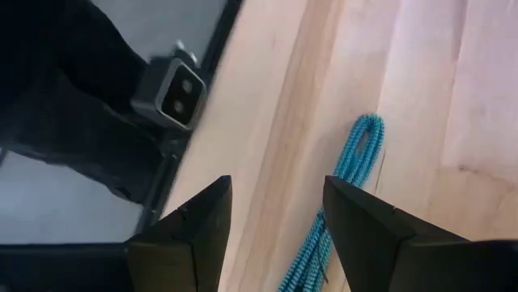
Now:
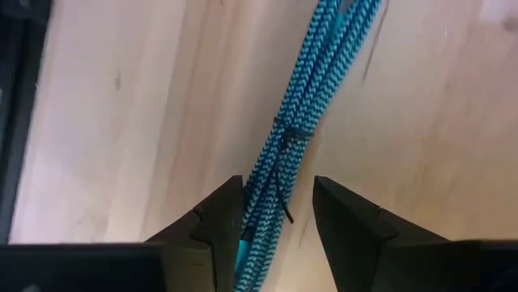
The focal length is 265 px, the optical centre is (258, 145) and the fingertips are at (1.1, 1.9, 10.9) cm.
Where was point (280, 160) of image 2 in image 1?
[320, 240]
